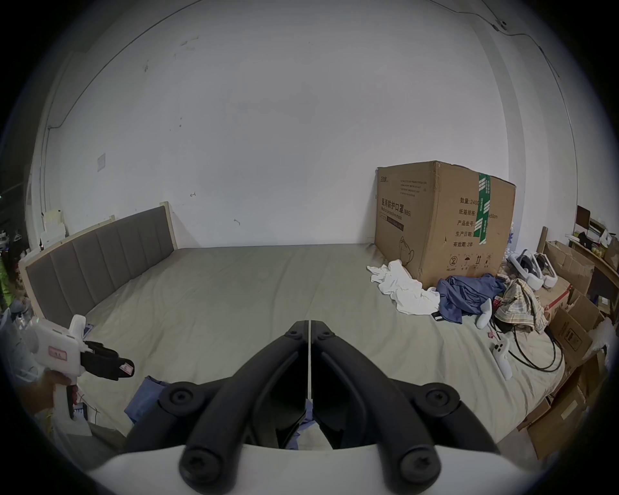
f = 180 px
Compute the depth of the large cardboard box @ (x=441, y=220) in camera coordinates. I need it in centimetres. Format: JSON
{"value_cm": 52.0}

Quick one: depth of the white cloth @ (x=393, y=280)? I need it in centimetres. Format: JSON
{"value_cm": 66.7}

